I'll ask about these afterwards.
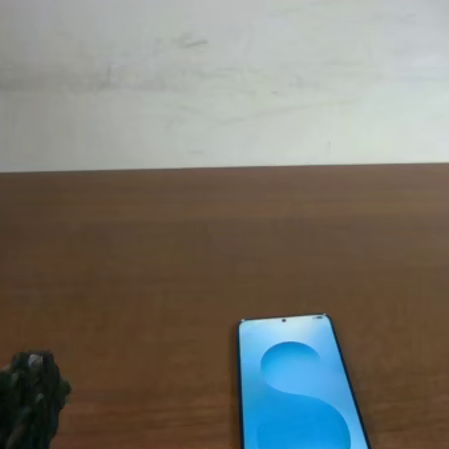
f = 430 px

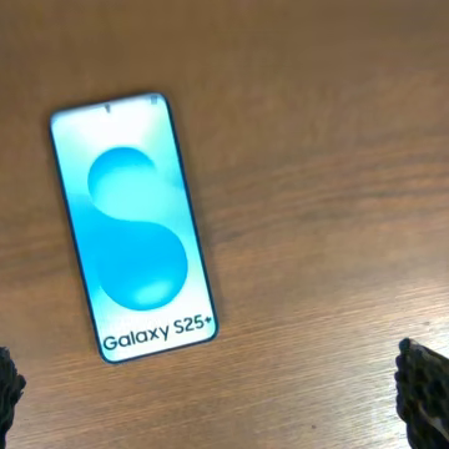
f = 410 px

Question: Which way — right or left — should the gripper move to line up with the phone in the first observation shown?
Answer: right

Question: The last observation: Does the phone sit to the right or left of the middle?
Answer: left

